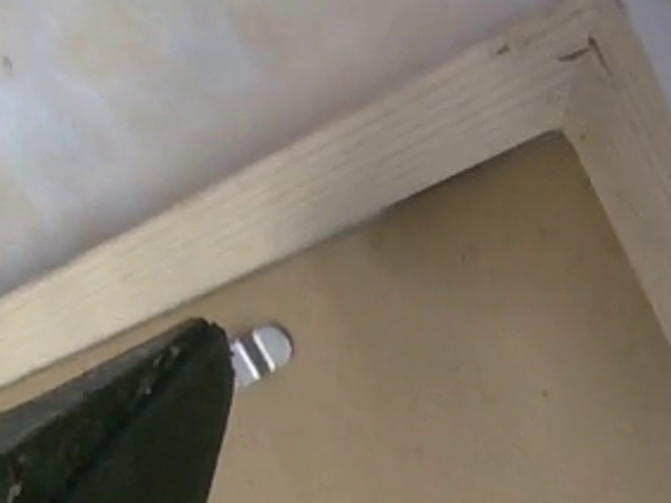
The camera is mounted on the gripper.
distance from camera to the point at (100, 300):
21.8 cm.
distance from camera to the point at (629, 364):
15.8 cm.
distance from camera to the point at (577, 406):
16.6 cm.
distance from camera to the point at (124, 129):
20.4 cm.
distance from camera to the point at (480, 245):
16.7 cm.
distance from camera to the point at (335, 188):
17.7 cm.
